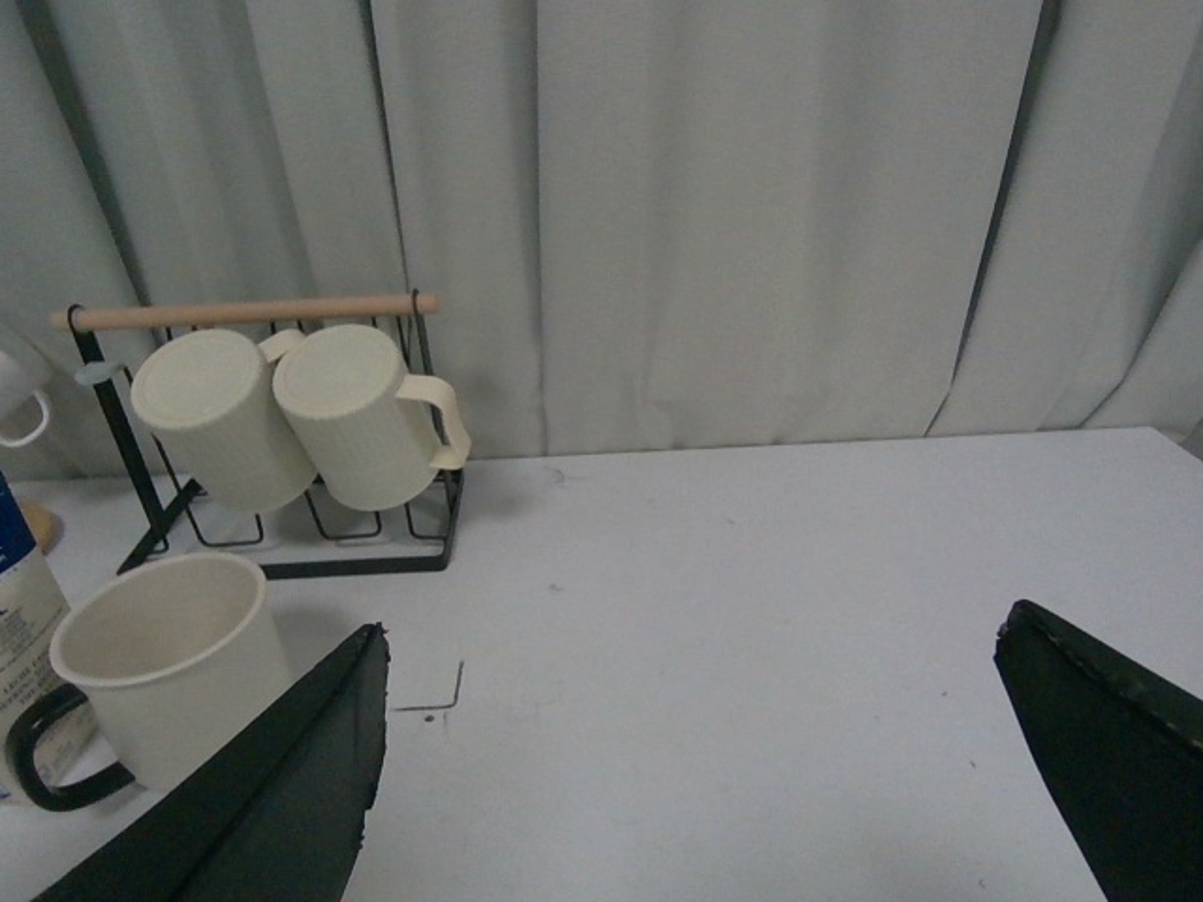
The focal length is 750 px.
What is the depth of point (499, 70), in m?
0.458
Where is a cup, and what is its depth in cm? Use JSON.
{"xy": [348, 395], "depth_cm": 42.2}
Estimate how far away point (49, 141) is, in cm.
46.6
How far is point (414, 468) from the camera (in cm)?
47.8
